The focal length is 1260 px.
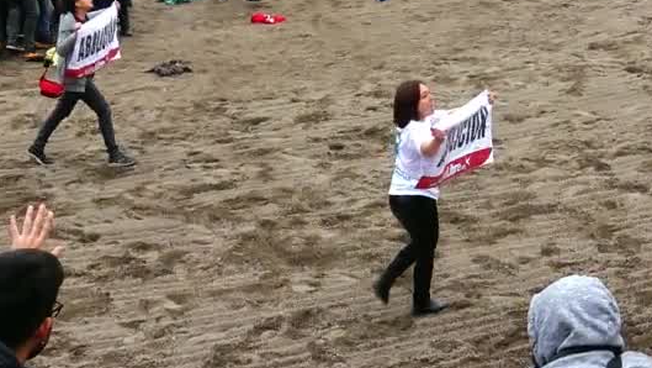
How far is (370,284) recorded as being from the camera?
27.9ft

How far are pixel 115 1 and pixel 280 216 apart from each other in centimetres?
538

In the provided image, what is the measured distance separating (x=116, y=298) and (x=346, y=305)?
1.54 m

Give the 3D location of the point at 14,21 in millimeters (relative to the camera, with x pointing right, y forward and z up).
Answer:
(-3586, 14720, 1876)

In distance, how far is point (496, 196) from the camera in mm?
9722

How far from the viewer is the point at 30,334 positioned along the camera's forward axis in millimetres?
3495

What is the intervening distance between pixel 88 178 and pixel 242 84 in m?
2.58

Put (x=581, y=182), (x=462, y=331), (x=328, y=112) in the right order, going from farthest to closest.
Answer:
(x=328, y=112) > (x=581, y=182) > (x=462, y=331)

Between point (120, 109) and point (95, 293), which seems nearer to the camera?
point (95, 293)

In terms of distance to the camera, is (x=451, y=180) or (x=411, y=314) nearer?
(x=411, y=314)

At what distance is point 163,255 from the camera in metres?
9.14

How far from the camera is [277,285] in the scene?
337 inches

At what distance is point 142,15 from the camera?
15576 mm

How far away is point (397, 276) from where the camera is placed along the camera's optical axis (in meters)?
8.11

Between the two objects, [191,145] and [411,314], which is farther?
[191,145]

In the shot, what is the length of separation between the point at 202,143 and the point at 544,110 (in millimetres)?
3099

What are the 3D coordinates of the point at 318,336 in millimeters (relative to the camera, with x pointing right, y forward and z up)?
(-41, 7894, -939)

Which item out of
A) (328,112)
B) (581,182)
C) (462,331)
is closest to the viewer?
(462,331)

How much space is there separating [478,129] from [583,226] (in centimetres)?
188

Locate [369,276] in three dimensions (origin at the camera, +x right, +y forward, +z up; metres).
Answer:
(0.30, 8.64, -0.62)

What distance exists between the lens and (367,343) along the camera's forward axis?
7.77 m

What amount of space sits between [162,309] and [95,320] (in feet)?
1.39

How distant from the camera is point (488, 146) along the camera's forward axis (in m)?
7.60
